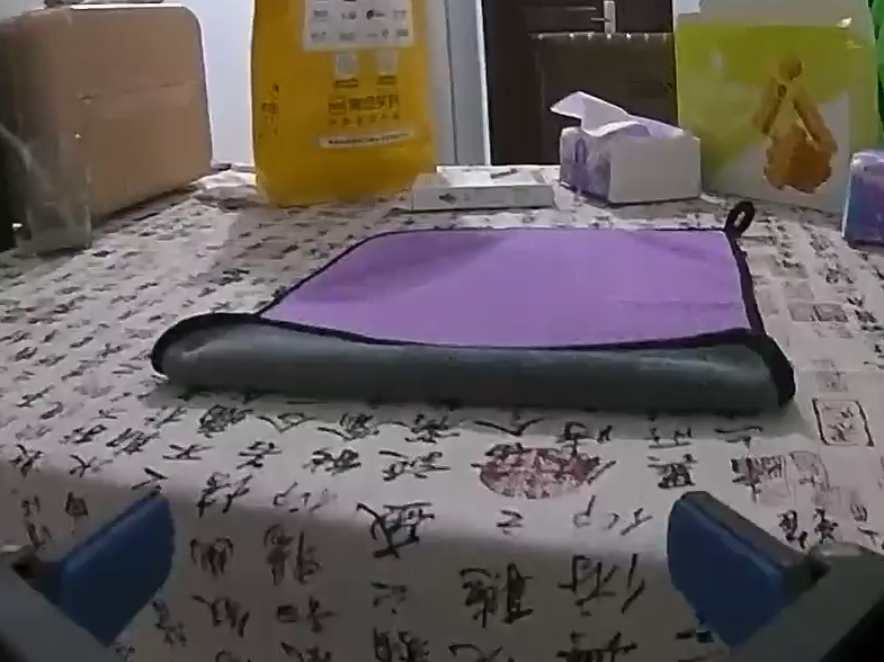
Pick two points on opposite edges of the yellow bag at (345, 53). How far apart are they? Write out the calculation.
Actual size ≈ 18.9 cm
Edge pixels: (252, 58), (426, 49)
Apparent size = √((426 − 252)² + (58 − 49)²) = 174 px
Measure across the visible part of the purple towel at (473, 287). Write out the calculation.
Actual size ≈ 29.5 cm
Edge pixels: (293, 287), (749, 287)
Apparent size = 749 − 293 = 456 px
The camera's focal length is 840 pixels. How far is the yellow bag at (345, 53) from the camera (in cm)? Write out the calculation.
Distance from the camera = focal length × actual size / apparent size = 840 × 18.9 / 174 = 91.2 cm
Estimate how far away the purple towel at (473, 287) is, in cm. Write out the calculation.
Distance from the camera = focal length × actual size / apparent size = 840 × 29.5 / 456 = 54.3 cm
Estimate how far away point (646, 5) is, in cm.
479.1
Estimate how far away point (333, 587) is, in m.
0.285
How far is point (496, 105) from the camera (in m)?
5.241
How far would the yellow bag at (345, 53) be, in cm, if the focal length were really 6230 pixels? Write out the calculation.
Distance from the camera = focal length × actual size / apparent size = 6230 × 18.9 / 174 = 676.7 cm
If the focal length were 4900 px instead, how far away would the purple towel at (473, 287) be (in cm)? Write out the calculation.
Distance from the camera = focal length × actual size / apparent size = 4900 × 29.5 / 456 = 317.0 cm
